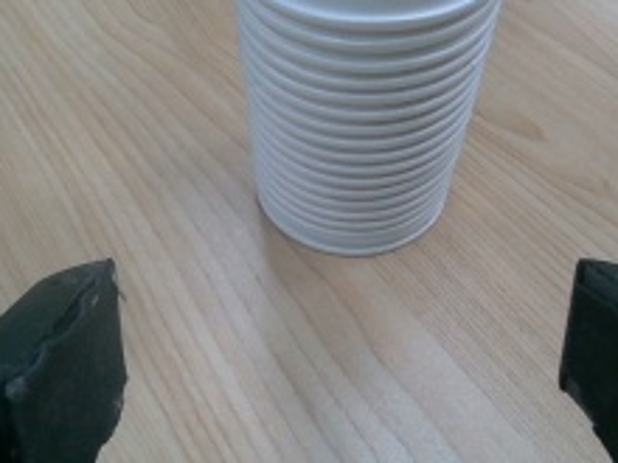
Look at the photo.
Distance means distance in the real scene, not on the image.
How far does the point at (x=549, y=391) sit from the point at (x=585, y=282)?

Approximately 11.1 centimetres

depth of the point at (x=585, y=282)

Approximately 8.9 centimetres

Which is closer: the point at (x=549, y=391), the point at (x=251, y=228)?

The point at (x=549, y=391)

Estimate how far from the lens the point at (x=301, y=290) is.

Approximately 20.8 centimetres

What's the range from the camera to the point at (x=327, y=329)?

Approximately 19.9 centimetres

